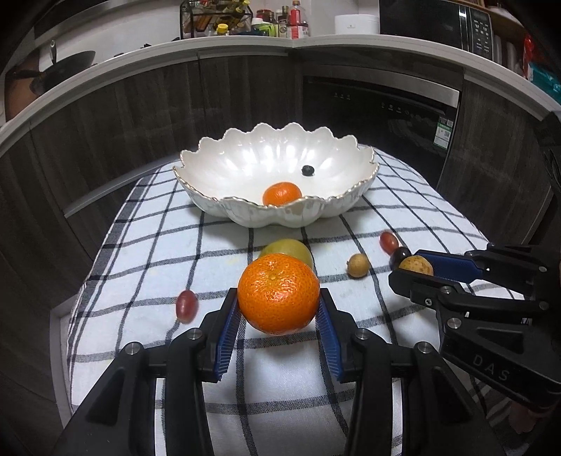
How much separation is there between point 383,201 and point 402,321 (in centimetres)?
19.8

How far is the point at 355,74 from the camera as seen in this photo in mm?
512

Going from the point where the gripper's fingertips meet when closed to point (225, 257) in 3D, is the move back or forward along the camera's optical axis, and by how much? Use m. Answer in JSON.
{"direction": "forward", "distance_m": 0.096}

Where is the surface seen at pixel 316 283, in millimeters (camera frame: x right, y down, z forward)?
(20, 24, 111)

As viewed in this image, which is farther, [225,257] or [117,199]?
[117,199]

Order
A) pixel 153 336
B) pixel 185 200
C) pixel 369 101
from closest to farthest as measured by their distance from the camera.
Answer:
pixel 153 336, pixel 185 200, pixel 369 101

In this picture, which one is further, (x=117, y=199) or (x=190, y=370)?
(x=117, y=199)

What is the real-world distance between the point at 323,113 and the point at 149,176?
654mm

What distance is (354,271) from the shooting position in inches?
7.61

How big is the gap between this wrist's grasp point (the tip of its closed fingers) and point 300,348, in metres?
0.056

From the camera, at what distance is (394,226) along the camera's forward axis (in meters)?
0.256

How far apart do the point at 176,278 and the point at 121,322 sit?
78 mm

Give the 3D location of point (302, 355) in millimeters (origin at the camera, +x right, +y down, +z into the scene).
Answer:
(19, 88, 147)

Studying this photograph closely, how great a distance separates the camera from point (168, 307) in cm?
17.6

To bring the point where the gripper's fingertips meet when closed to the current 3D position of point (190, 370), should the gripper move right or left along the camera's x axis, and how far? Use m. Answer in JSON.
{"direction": "left", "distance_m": 0.028}

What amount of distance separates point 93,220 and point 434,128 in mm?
1096

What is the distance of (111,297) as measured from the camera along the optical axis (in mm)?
176

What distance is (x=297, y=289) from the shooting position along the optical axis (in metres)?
0.100

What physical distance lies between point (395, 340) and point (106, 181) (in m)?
0.802

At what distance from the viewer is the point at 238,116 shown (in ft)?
2.274

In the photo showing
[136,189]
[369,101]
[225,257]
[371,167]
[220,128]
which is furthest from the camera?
[220,128]

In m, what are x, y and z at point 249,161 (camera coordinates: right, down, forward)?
(-0.053, -0.143, 0.378)

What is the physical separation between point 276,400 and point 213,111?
30.69 inches

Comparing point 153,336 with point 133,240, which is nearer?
point 153,336

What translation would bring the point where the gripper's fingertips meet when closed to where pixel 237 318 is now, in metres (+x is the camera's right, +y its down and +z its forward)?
(-0.021, 0.006, -0.026)

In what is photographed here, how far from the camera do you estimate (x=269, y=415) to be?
108 millimetres

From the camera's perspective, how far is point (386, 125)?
53.7 cm
